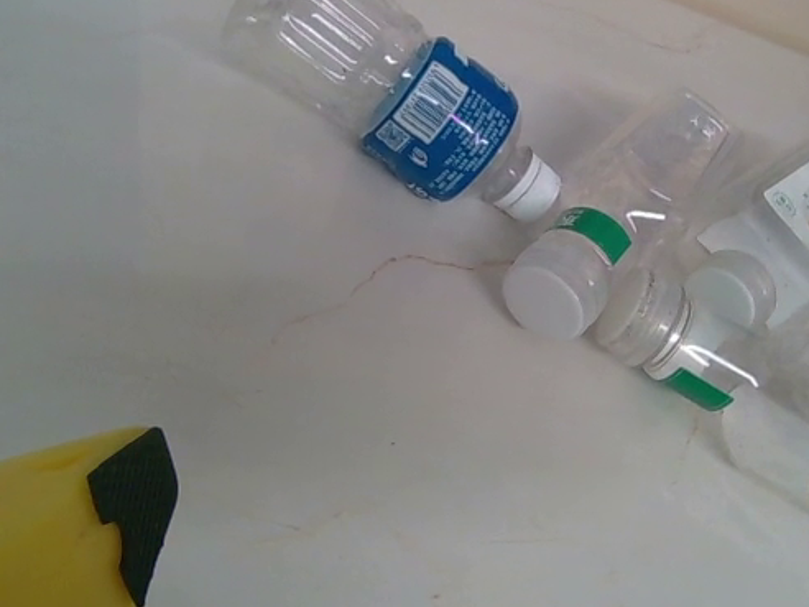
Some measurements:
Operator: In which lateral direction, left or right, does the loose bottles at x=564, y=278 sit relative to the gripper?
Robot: right
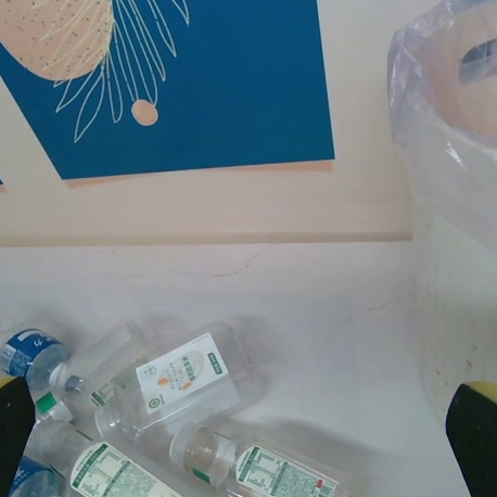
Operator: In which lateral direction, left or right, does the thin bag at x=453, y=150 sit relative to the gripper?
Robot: right
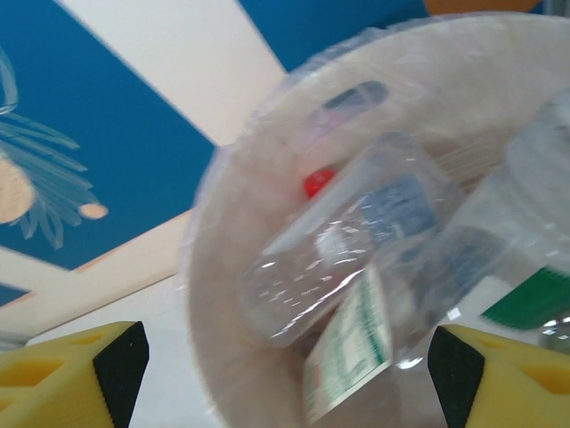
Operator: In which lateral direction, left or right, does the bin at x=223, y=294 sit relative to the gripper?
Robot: left
